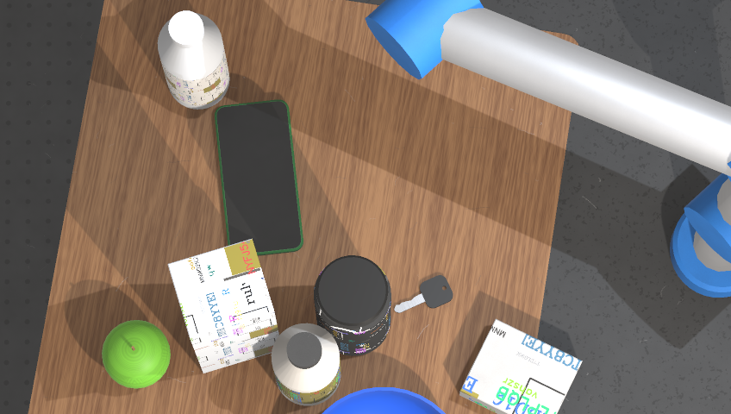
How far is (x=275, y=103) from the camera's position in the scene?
2773mm

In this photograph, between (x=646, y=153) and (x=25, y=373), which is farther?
(x=25, y=373)

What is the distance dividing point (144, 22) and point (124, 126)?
3.88 inches

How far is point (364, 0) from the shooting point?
2.801 m

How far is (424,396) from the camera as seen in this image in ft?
8.943

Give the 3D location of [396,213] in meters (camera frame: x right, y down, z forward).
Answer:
(0.028, 0.006, 2.760)

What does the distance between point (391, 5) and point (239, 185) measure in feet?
1.353

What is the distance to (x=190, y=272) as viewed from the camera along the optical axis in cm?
254.4

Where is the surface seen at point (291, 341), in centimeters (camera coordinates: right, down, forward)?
(-6.3, 11.5, 259.9)

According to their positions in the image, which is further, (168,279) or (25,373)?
(25,373)

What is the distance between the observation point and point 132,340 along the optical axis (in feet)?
8.799

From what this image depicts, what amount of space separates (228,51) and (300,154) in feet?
0.386

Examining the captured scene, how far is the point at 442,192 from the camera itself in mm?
2763

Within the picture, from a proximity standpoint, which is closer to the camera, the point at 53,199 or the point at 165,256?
the point at 165,256

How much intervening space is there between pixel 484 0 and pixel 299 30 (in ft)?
0.565

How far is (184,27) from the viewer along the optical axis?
2.609 m

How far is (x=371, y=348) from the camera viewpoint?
271.0 centimetres
